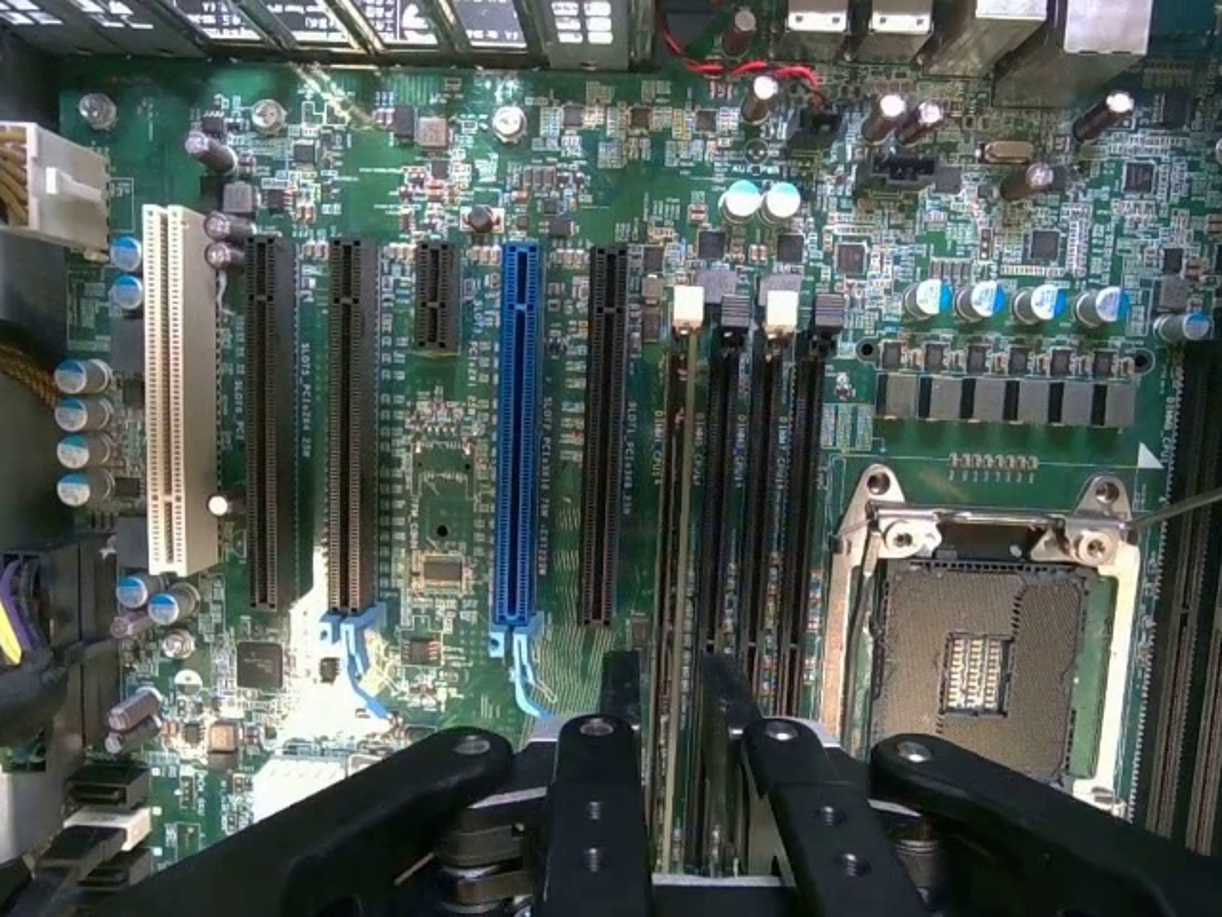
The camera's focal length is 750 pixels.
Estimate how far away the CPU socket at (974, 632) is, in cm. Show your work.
True span ≈ 7.6 cm
Opposite edges: (828, 621), (1131, 644)
Span in pixels = √((1131 - 828)² + (644 - 621)²) = 304 px
Depth = focal length · true span / span in pixels = 750 · 7.6 / 304 = 18.8 cm
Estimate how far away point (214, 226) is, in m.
0.169
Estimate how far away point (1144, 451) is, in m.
0.181
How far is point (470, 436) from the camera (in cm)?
18.4
